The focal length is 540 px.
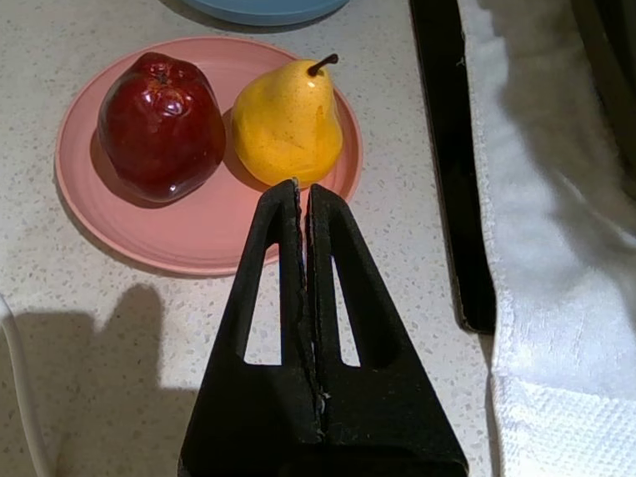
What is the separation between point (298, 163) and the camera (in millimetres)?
325

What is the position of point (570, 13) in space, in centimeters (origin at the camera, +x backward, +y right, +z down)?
(-49.9, 21.8, -19.6)

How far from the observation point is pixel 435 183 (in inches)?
15.49

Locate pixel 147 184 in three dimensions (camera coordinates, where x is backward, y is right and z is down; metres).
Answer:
(-0.295, -0.096, -0.030)

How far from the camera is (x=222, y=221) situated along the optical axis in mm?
334

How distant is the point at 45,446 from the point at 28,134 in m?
0.21

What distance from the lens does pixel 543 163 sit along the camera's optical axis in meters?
0.41

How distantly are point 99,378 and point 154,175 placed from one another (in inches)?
4.48

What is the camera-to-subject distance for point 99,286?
0.30 meters

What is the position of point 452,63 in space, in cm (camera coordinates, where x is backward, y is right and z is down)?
(-46.1, 10.9, -14.4)

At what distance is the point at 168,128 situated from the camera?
0.912ft

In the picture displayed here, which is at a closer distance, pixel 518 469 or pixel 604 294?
pixel 518 469

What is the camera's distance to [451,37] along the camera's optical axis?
0.48 metres

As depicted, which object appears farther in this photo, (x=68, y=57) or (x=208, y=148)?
(x=68, y=57)

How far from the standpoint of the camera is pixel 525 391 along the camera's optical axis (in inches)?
12.41

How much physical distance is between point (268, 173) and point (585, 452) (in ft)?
0.75

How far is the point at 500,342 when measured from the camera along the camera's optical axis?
32.5cm

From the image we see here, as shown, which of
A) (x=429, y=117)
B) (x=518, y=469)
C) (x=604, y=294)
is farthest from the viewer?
(x=429, y=117)

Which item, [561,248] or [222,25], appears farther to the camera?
[222,25]

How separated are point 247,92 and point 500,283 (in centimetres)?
19.2

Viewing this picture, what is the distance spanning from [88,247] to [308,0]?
292 millimetres

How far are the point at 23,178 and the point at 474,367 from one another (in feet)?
0.99

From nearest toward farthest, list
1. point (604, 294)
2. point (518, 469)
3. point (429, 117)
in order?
point (518, 469) < point (604, 294) < point (429, 117)
